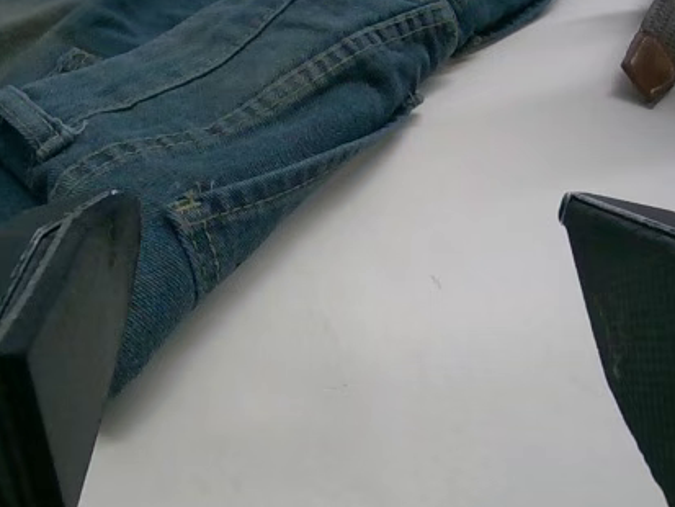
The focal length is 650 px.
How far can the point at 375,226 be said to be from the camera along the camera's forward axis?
0.251 meters

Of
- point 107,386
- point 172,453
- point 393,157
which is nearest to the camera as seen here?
point 107,386

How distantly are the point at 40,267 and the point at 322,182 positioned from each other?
186 millimetres

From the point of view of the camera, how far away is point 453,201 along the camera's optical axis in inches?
10.36

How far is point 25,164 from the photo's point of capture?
0.747ft

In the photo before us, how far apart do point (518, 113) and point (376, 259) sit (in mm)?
119

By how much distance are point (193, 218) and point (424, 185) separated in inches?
4.16

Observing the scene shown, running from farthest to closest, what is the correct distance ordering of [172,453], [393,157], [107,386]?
1. [393,157]
2. [172,453]
3. [107,386]

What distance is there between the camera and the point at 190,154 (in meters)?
0.234

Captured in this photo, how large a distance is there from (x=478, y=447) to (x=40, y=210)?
153mm

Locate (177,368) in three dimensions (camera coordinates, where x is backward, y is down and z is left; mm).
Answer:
(-202, 36, 51)

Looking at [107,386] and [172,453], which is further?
[172,453]

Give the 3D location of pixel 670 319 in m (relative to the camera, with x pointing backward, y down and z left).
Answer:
(-0.077, 0.008, -0.039)

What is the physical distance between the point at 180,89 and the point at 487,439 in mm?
183

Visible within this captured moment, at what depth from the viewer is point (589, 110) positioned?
309 mm

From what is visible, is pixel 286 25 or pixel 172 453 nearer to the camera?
pixel 172 453

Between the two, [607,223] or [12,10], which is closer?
[607,223]

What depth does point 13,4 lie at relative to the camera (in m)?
0.312

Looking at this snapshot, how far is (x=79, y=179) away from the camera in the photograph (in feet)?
0.699

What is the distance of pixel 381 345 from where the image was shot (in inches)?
8.44

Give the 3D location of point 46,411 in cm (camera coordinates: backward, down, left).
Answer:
(-6.2, 1.5, 2.9)

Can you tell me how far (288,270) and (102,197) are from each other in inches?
5.84

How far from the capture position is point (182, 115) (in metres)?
0.255
